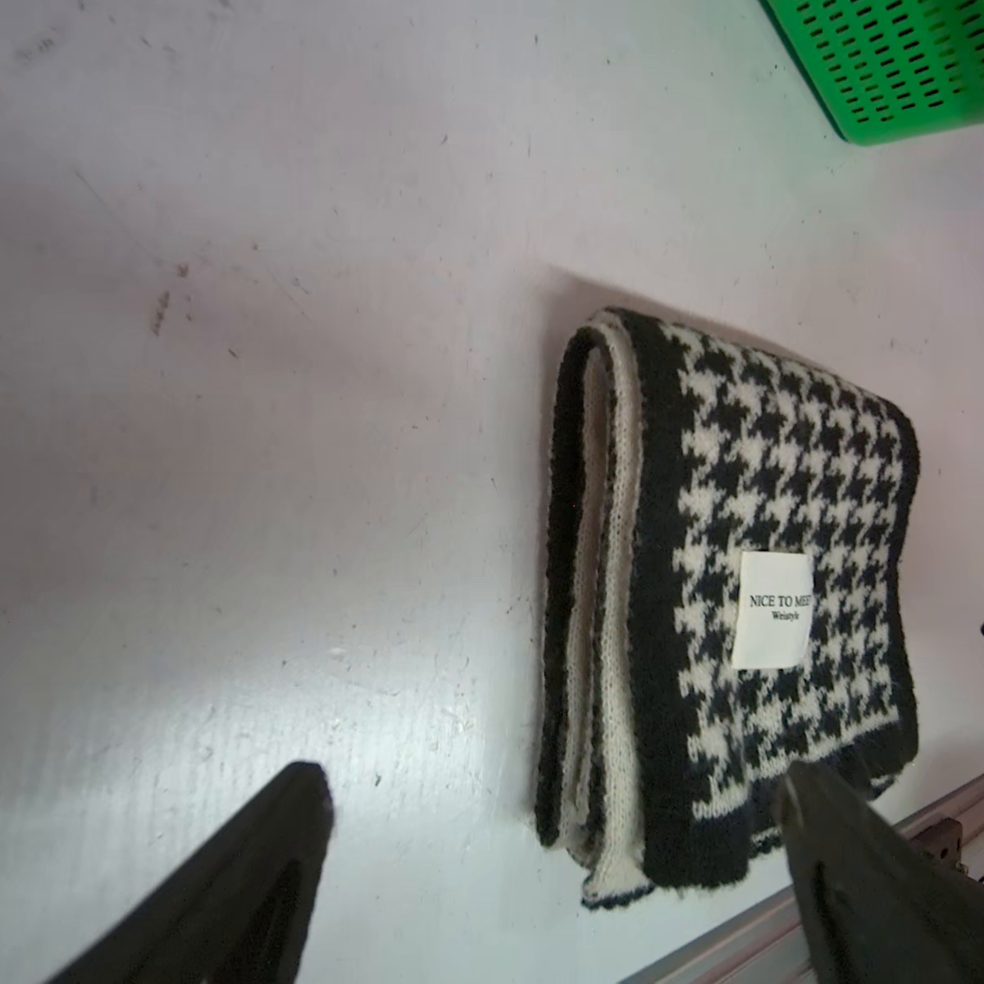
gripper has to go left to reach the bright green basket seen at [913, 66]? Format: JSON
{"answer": false}
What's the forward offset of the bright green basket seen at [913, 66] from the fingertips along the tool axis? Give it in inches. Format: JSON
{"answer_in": 10.5}
